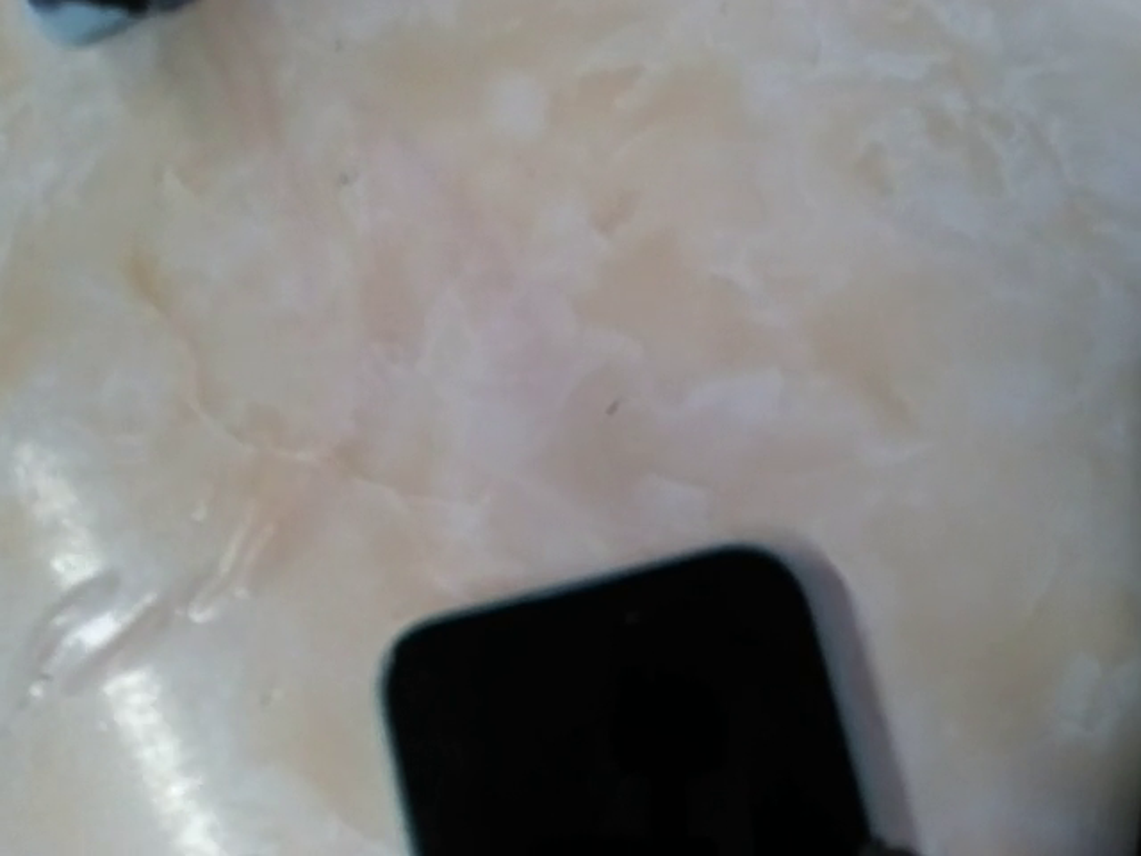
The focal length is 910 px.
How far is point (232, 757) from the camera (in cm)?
14.8
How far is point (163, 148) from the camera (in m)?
0.188
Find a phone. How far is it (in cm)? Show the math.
Position in the image: (639, 712)
Edges: (400, 783), (833, 693)
Size in the image = sqrt((833 - 400)**2 + (783 - 693)**2) = 442 px
True size ~ 6.9 cm
Distance from the camera = focal length * true size / size in the image = 910 * 6.9 / 442 = 14.2 cm
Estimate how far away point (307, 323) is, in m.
0.171
